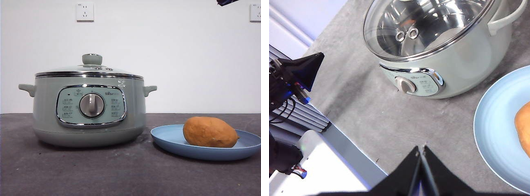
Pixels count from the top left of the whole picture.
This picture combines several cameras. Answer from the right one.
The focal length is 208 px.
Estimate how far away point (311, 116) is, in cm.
155.3
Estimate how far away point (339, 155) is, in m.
0.467
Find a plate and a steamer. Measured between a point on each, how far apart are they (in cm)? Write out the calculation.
Plate: at (495, 135), depth ≈ 33.0 cm
Steamer: at (454, 61), depth ≈ 30.3 cm
Difference in the image plane ≈ 13.1 cm
Depth difference = 33.0 - 30.3 = 2.7 cm
Distance = √(difference in the image plane² + depth difference²) = √(13.1² + 2.7²) = 13.4 cm
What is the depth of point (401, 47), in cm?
42.6
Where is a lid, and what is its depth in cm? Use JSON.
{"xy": [426, 23], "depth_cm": 45.4}
